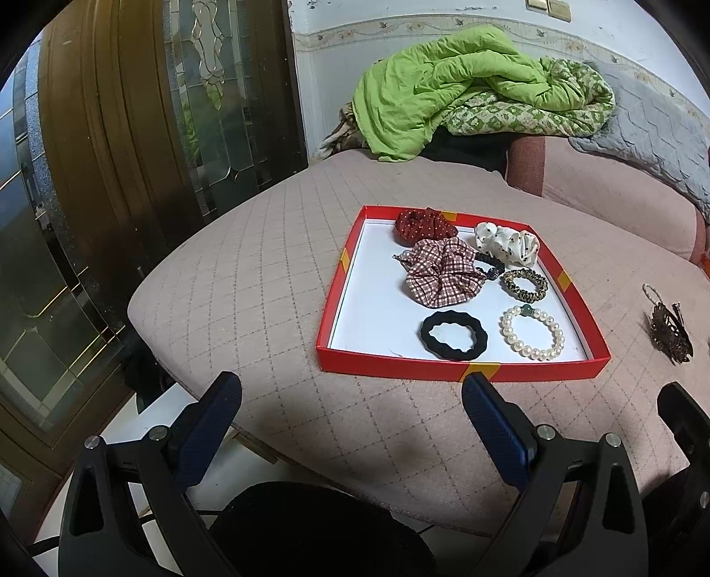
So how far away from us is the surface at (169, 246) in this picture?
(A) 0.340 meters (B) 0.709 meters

(B) 0.709 meters

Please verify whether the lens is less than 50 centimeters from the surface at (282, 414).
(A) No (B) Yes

(B) Yes

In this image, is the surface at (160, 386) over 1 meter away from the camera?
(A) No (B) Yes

(A) No

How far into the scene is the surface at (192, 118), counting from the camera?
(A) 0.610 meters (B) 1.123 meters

(A) 0.610 meters

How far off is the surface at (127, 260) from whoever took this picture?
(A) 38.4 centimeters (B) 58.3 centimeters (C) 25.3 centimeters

(B) 58.3 centimeters

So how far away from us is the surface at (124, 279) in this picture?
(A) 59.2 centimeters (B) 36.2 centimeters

(A) 59.2 centimeters

